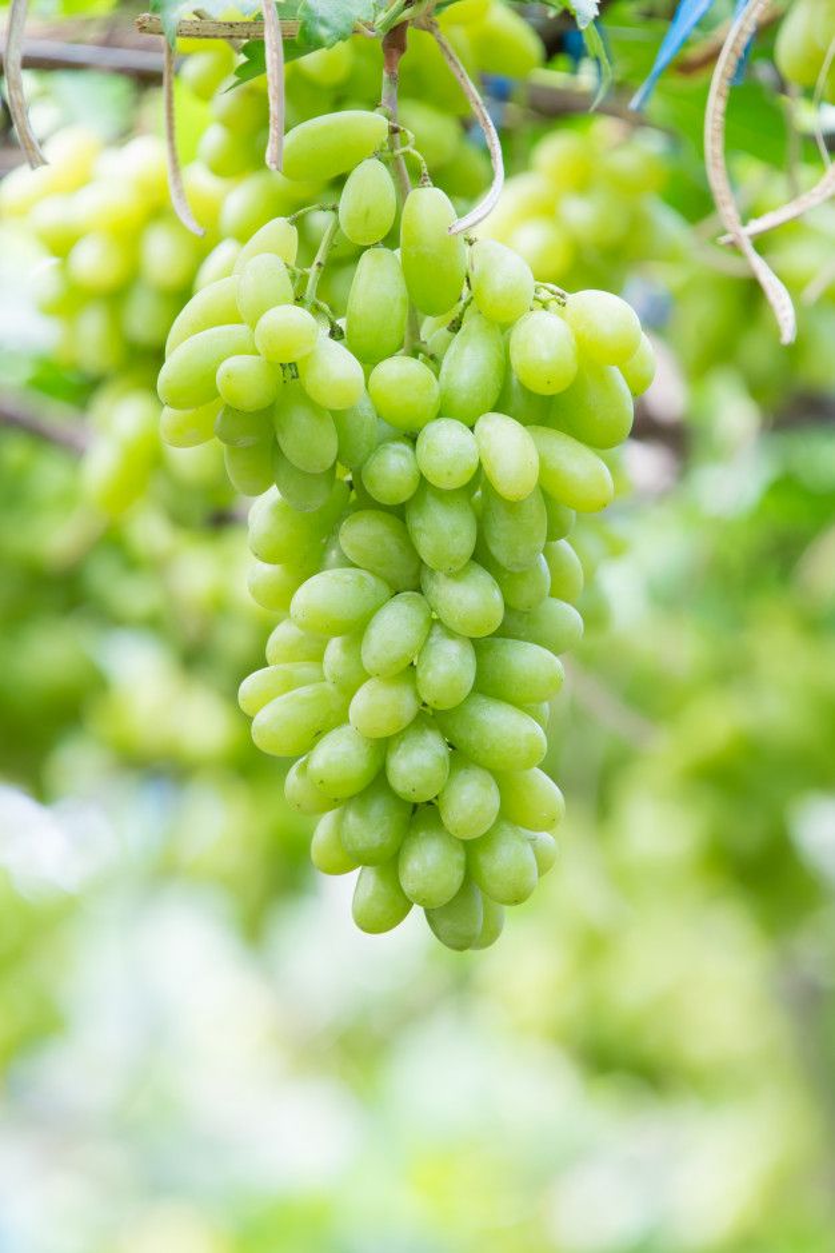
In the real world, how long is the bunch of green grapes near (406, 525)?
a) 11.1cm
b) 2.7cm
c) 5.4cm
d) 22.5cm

d

